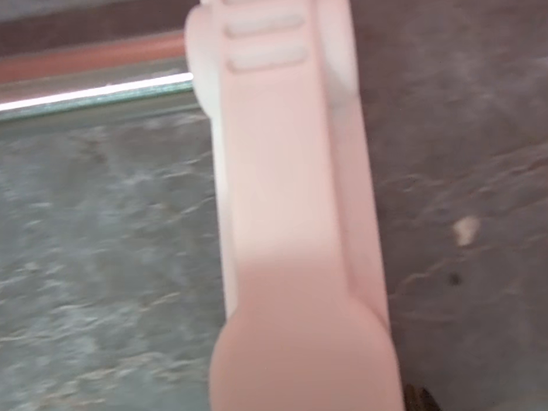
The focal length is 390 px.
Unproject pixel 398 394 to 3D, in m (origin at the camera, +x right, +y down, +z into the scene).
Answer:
(0.020, 0.028, 0.061)

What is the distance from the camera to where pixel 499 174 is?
0.326 ft

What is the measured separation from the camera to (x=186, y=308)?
11.5cm

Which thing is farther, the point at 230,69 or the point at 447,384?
the point at 447,384

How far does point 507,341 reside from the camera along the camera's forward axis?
0.10 meters

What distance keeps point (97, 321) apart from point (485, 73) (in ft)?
0.42

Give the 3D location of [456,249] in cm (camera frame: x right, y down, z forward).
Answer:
(4.9, 1.1, 10.0)

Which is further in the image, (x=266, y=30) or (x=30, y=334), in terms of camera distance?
(x=30, y=334)

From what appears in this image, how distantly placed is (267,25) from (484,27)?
7.0 centimetres

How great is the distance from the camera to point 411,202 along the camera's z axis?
103 mm

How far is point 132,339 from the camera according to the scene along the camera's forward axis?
0.12m

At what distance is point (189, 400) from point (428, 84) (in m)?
0.10

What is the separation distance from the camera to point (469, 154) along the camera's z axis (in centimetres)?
10.1

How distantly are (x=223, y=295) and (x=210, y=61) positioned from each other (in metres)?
0.06

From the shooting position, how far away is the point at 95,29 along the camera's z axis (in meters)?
0.13

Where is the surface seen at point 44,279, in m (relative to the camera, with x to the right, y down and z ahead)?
(-0.065, 0.019, 0.124)

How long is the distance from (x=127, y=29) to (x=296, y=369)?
0.352 feet

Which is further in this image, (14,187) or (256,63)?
(14,187)

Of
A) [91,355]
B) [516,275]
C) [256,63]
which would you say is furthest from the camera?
[91,355]

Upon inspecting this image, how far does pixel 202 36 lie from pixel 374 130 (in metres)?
0.05

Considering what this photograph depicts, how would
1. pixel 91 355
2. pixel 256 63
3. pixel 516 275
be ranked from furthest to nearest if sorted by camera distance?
pixel 91 355
pixel 516 275
pixel 256 63

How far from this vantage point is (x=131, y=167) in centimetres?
12.1

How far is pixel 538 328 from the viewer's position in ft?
0.31
